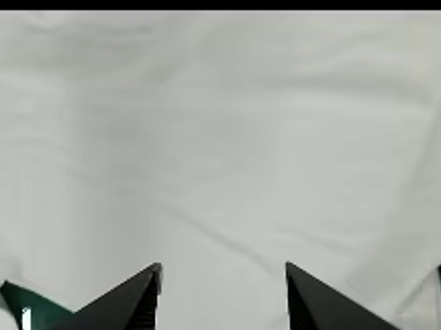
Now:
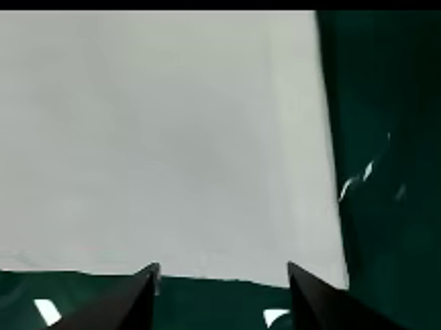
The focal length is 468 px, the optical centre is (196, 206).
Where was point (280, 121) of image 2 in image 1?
out of view
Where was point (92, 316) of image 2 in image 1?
on the gripper
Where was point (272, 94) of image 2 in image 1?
out of view
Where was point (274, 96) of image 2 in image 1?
out of view
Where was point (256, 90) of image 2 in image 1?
out of view
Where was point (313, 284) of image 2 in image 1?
on the gripper
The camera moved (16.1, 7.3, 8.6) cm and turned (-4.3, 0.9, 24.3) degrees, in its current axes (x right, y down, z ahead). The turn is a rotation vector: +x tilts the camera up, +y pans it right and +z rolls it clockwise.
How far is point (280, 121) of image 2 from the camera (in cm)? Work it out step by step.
Same point in image 1: out of view, so can't triangulate
Depth by eye ≈ 26.6 cm
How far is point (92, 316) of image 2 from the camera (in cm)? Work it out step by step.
Same point in image 1: it moves with the camera, so can't triangulate
Depth by eye ≈ 12.2 cm
